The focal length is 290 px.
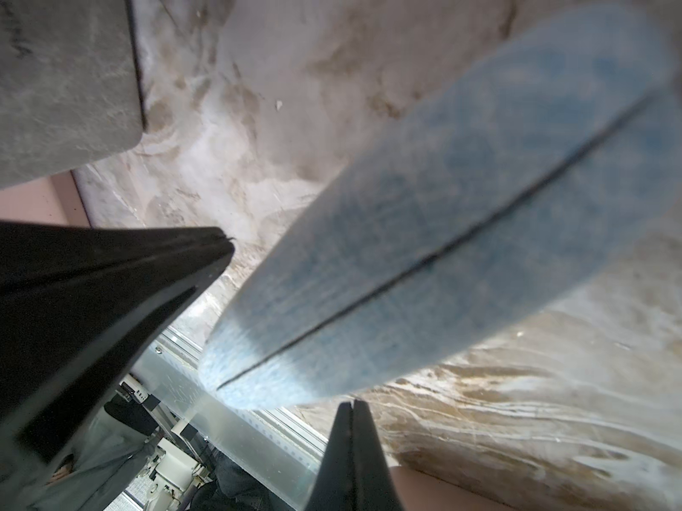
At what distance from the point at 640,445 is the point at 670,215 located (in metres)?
0.093

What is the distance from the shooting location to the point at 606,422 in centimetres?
10.5

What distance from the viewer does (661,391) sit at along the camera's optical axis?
88 mm

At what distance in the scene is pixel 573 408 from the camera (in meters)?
0.109

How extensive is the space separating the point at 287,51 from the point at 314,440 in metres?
0.313

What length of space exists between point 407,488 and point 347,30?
9.41 inches

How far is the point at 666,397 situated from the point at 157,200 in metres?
0.243

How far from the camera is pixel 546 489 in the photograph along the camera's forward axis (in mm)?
148

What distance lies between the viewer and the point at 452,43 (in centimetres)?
6.7

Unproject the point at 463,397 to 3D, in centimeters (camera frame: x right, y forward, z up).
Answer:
(6.1, 13.9, -6.5)

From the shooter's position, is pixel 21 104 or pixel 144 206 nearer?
pixel 21 104

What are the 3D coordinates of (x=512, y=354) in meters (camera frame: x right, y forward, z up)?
(0.067, 0.109, -0.036)

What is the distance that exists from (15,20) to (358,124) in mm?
98

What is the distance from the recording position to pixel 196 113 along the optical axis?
0.396 feet

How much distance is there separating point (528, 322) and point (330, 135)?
9.1cm

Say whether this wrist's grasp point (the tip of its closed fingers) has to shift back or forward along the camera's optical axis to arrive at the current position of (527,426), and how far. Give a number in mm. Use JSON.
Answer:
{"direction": "forward", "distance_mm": 32}

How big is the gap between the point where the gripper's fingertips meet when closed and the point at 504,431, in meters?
0.093

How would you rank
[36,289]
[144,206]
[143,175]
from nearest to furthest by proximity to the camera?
[36,289]
[143,175]
[144,206]

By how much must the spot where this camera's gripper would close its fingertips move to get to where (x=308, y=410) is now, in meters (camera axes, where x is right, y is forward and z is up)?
(-0.033, 0.157, -0.075)

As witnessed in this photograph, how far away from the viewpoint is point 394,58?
0.244ft

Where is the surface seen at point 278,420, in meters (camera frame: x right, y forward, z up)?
(-0.066, 0.315, -0.167)

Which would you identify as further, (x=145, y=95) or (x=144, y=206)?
(x=144, y=206)

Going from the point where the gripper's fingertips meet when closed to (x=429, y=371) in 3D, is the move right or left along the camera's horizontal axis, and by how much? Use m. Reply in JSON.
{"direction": "right", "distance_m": 0.039}

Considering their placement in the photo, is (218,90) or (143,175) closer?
(218,90)

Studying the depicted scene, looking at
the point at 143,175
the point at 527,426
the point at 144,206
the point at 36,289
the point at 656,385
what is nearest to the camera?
the point at 36,289

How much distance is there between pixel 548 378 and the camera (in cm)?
10.7

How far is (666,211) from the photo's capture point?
64mm
